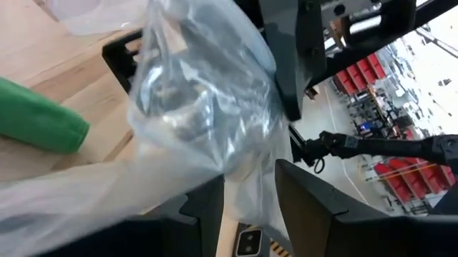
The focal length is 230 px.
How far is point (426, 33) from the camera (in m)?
3.894
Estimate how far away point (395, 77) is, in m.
4.442
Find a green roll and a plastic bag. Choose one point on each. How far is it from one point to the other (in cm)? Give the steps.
Green roll: pixel (39, 122), depth ≈ 21.1 cm
Plastic bag: pixel (88, 16), depth ≈ 35.5 cm
Difference in the image plane ≈ 17.5 cm
Depth difference = 35.5 − 21.1 = 14.4 cm
Total distance = √(difference in the image plane² + depth difference²) = √(17.5² + 14.4²) = 22.7 cm
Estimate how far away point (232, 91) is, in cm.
7.2
